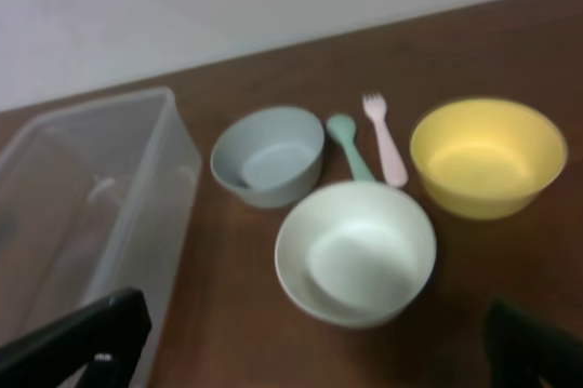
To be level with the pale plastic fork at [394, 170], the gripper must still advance 258 mm.
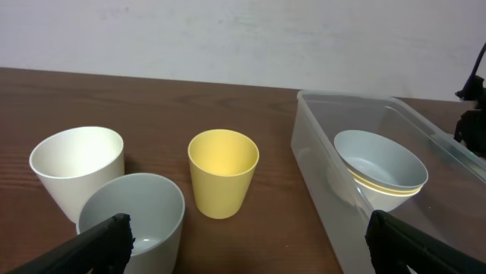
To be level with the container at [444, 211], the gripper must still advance 173 mm.
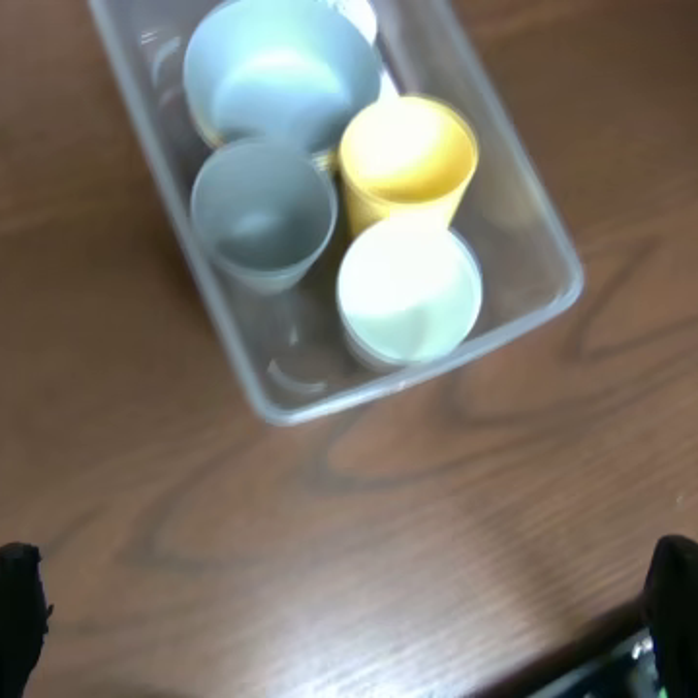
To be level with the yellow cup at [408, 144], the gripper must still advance 309 mm.
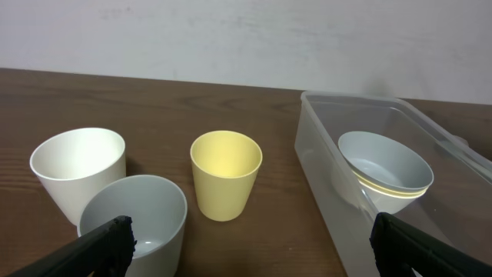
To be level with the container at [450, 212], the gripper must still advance 173 mm.
